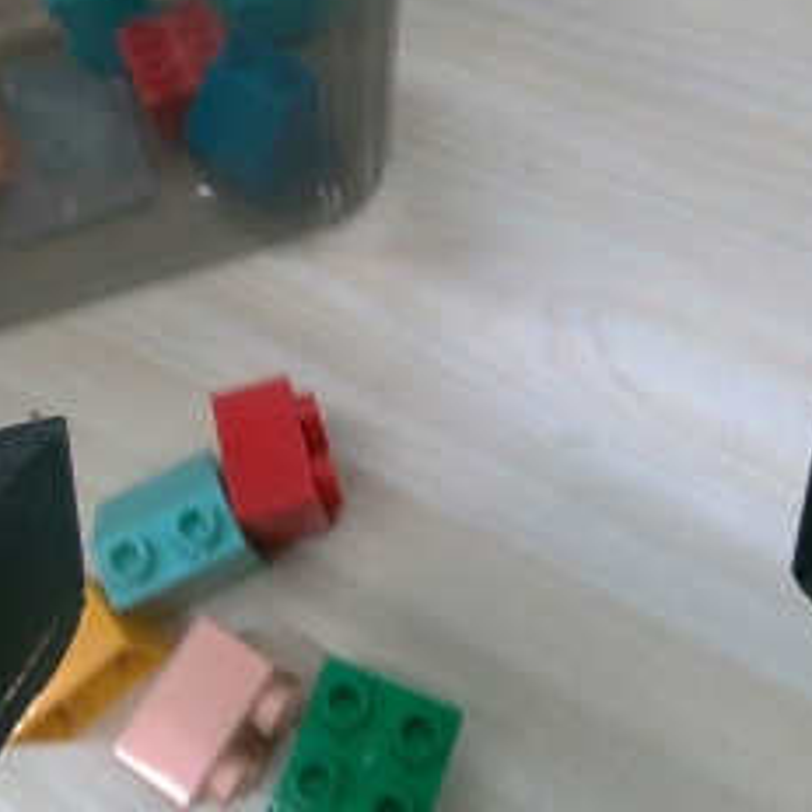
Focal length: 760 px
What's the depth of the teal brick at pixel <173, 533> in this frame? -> From the viewpoint of this photo, the teal brick at pixel <173, 533> is 167 millimetres away.
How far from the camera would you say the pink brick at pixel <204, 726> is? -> The scene depth at the pink brick at pixel <204, 726> is 151 millimetres.
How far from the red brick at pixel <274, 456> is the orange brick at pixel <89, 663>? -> The straight-line distance between the orange brick at pixel <89, 663> and the red brick at pixel <274, 456> is 58 millimetres.
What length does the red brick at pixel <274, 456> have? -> Tip to tip, the red brick at pixel <274, 456> measures about 39 millimetres.
